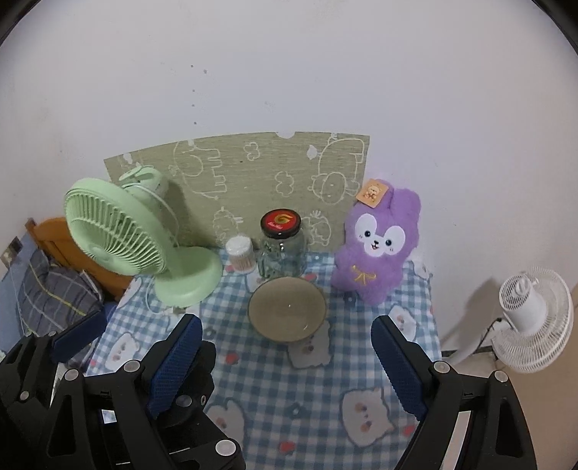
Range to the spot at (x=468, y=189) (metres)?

Its depth is about 0.365 metres.

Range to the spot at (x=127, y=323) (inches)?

16.2 inches or so.

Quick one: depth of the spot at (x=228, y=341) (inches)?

Somewhere near 15.3 inches.

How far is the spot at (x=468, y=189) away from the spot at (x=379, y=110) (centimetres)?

That's roughly 24.1 centimetres.

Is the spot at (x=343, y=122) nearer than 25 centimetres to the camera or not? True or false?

False

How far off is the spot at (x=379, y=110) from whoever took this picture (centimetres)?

31.8 centimetres or so.

